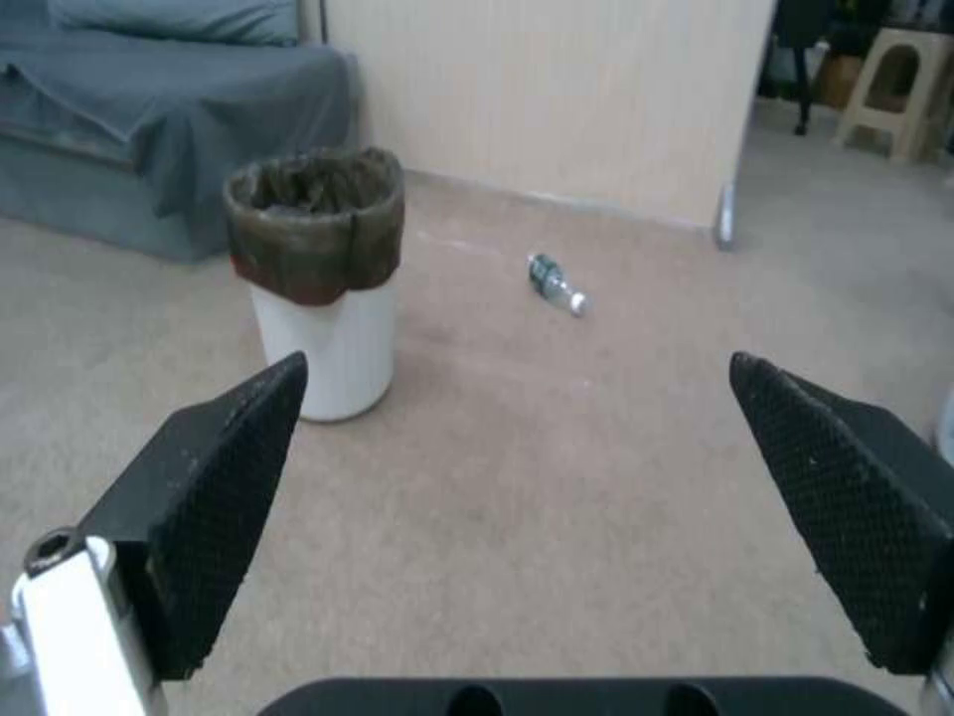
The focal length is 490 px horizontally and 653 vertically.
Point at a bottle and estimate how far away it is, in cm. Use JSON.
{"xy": [548, 279], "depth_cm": 105.6}
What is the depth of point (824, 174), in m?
2.03
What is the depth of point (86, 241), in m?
1.14
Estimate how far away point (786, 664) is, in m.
0.50
